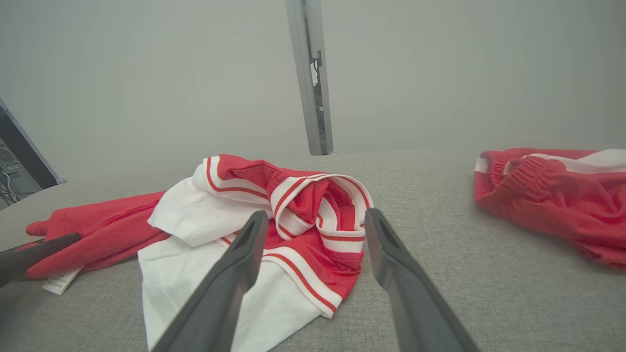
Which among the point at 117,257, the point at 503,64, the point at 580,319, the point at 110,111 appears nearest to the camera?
the point at 580,319

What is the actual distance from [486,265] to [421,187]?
11.4 centimetres

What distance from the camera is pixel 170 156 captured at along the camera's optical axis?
0.749m

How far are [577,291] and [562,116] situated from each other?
25.50 inches

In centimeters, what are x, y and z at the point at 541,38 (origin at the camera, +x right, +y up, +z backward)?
(48.3, 33.3, -48.3)

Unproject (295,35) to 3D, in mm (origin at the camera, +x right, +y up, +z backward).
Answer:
(-40, 364, -543)

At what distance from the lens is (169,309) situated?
0.163 meters

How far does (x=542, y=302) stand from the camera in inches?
5.90

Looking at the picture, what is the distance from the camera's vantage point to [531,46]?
0.494 meters

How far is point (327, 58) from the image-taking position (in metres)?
0.562

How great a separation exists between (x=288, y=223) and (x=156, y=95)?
0.673 meters

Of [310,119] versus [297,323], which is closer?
[297,323]

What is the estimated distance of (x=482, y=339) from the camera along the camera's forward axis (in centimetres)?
13.8

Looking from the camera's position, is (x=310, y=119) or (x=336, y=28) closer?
(x=336, y=28)

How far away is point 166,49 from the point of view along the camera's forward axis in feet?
1.897

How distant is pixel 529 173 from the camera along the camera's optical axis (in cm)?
17.5

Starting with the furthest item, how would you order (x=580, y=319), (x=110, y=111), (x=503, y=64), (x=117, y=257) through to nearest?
(x=110, y=111)
(x=503, y=64)
(x=117, y=257)
(x=580, y=319)

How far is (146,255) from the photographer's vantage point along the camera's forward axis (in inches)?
7.28

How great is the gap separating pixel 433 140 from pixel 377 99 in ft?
0.622

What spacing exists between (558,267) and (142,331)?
0.304m

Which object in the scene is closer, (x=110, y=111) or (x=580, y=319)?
(x=580, y=319)

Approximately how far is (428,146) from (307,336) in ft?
2.053

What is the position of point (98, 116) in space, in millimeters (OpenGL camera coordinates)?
(-636, 236, -692)
